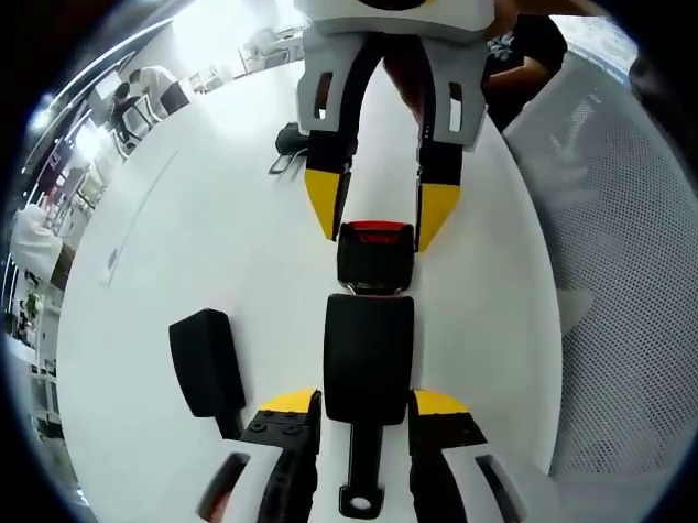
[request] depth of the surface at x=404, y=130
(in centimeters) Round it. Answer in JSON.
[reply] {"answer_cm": 23}
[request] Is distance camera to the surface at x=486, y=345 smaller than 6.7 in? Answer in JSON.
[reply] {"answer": true}
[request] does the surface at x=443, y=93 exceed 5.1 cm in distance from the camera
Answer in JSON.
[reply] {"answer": true}
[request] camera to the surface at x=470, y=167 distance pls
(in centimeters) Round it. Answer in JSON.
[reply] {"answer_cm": 20}
